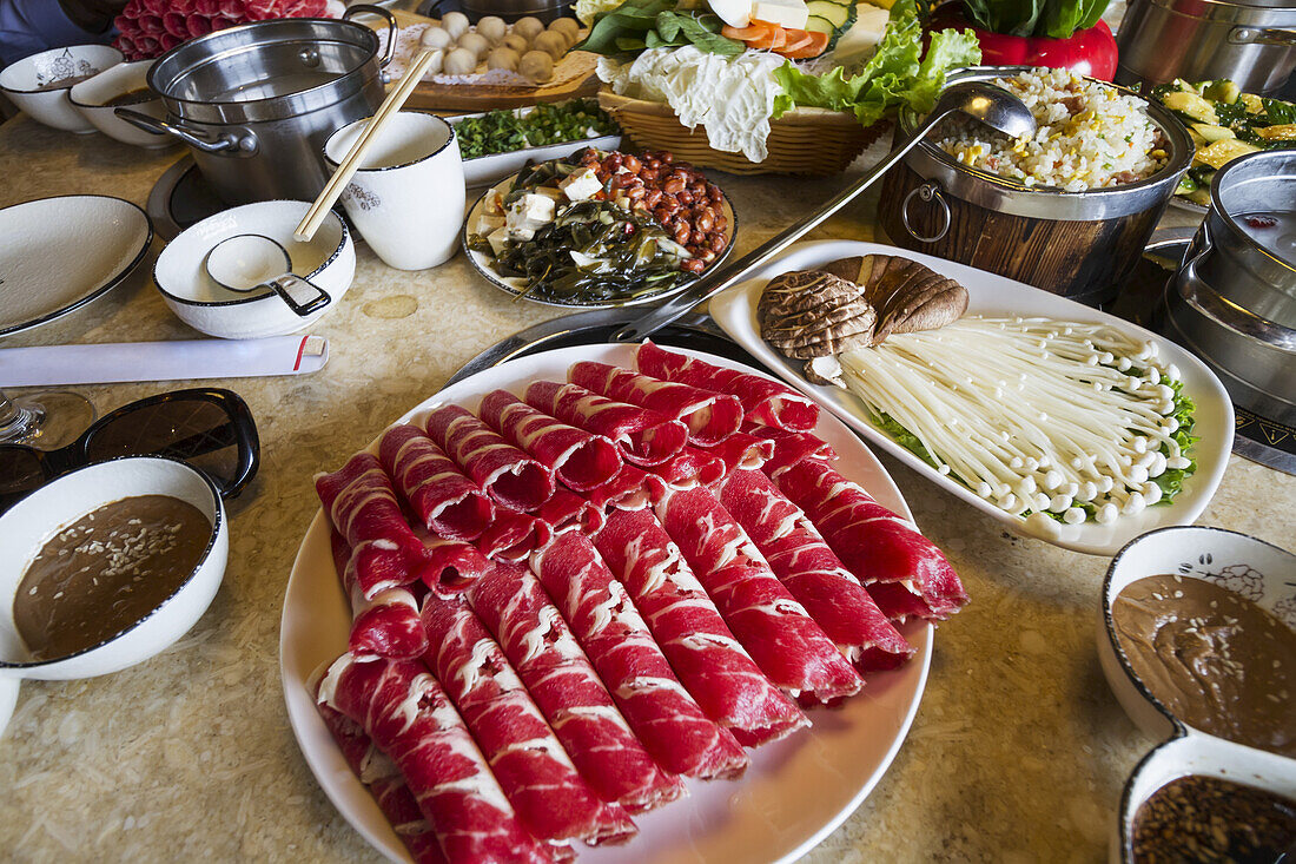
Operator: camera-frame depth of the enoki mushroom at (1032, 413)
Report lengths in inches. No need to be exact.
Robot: It's roughly 19 in from the lens.
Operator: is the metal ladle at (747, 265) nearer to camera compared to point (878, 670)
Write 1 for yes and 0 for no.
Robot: 0
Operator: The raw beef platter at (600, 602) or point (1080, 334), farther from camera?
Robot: The more distant is point (1080, 334).
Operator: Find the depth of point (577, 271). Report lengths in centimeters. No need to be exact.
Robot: About 58 cm from the camera.
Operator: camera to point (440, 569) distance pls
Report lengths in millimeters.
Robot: I'd say 372 mm.
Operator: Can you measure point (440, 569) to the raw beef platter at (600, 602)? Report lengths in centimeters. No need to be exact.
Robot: I get 7 cm.
